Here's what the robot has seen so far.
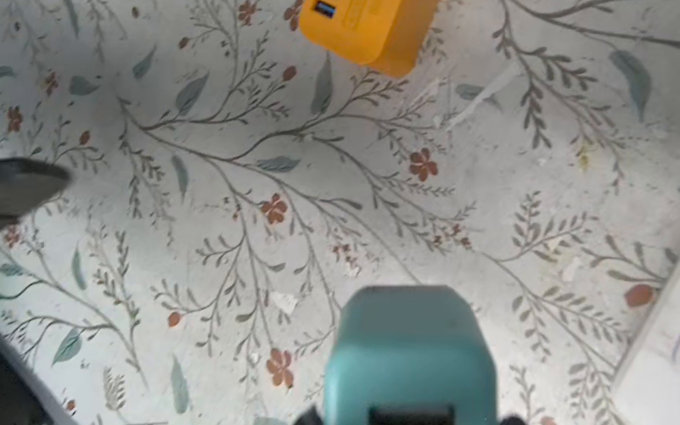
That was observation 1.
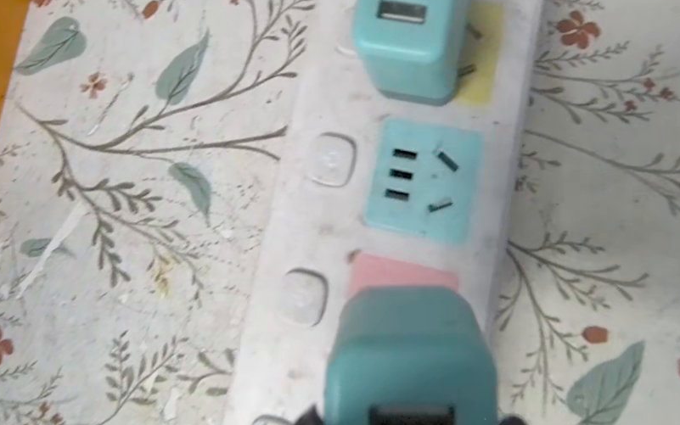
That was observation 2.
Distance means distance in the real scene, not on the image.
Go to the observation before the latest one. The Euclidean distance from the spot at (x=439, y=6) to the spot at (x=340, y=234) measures 112 mm.
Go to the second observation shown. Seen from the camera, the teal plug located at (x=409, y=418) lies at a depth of 86 mm.
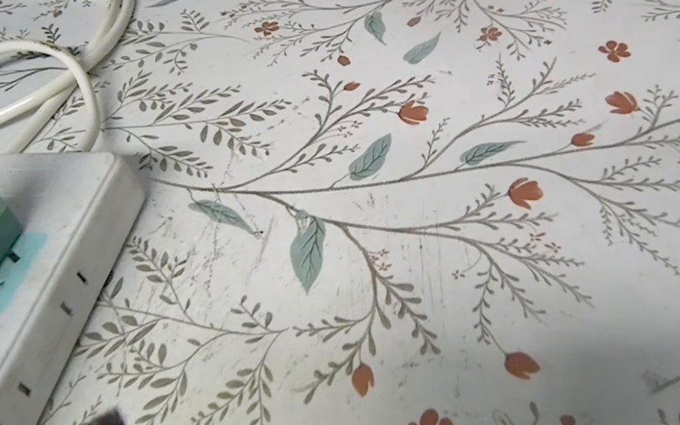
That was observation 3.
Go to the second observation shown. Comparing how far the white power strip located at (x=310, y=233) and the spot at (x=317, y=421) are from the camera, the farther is the white power strip located at (x=310, y=233).
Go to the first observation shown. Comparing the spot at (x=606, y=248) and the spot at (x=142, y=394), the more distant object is the spot at (x=142, y=394).
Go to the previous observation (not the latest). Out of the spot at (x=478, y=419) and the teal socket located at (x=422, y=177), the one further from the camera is the teal socket located at (x=422, y=177).
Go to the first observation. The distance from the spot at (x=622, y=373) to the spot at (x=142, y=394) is 274 mm.
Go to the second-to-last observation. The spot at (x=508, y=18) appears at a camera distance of 177 mm.
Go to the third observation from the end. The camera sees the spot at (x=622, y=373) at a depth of 187 mm.
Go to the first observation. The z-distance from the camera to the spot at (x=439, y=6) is 249 mm.
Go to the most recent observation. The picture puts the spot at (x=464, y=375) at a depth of 211 mm.
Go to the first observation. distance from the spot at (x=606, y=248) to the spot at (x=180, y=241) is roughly 233 mm
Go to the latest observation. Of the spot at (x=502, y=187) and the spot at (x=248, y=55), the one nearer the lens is the spot at (x=502, y=187).
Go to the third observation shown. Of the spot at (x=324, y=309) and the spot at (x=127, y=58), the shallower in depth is the spot at (x=324, y=309).
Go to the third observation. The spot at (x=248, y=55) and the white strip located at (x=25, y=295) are 177 mm apart.
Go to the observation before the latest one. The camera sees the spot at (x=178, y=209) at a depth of 237 mm.
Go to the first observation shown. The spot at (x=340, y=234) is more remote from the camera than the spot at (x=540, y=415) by 51 mm.
